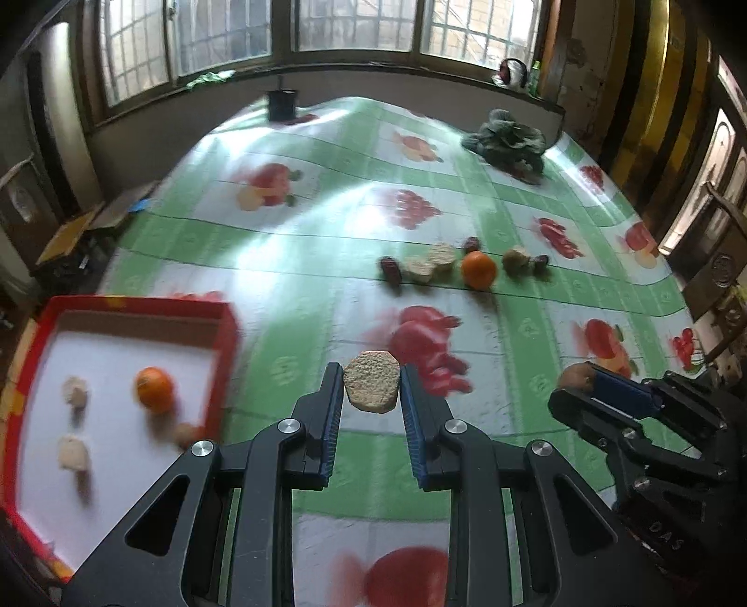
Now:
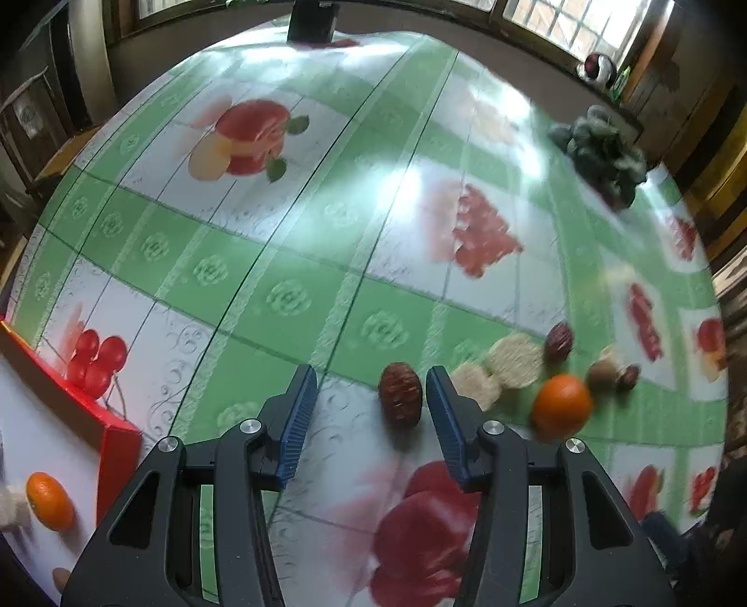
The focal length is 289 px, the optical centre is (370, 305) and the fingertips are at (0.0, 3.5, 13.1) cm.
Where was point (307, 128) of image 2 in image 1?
[301, 176]
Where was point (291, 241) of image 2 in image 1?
[309, 231]
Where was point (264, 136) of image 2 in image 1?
[278, 183]
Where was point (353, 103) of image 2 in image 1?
[323, 157]
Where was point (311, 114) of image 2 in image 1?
[301, 168]
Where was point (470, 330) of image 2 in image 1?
[414, 250]
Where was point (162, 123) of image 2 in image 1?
[208, 181]
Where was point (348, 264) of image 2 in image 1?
[341, 235]
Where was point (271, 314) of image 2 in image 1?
[308, 260]
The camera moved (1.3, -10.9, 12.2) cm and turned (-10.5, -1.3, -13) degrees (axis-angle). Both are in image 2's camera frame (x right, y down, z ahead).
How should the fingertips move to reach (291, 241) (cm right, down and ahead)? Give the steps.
Same point in image 1: (309, 231)
Lens distortion: small
Corrected for the turn = (309, 231) rotated by (10.5, 1.3, 13) degrees = (337, 160)
Disparity in y = 160 - 241 = -81 px
Pixels from centre = 160 - 305 = -145 px
Depth = (focal length · move down - pixels from centre · move ahead) / disparity = (289 · (-10.9) - (-145) · 12.2) / (-81) = (-3150.1 - (-1769)) / (-81) = -1381.1 / (-81) = 17.1 cm
Right of the camera ≈ -4.8 cm
Down from the camera ≈ -3.9 cm
From the fingertips = (right, down, depth) - fingertips = (-4.8, -3.9, 17.1) - (0.0, 3.5, 13.1) = (-4.8, -7.4, 4.0) cm
Would closing now pinch that exact spot? no
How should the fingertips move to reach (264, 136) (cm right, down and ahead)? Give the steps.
Same point in image 1: (278, 183)
Lens distortion: too large to triangulate
Estimated depth ≈ 17.9 cm
Right of the camera ≈ -7.9 cm
Down from the camera ≈ -12.7 cm
From the fingertips = (right, down, depth) - fingertips = (-7.9, -12.7, 17.9) - (0.0, 3.5, 13.1) = (-7.9, -16.2, 4.8) cm
Would closing now pinch that exact spot? no
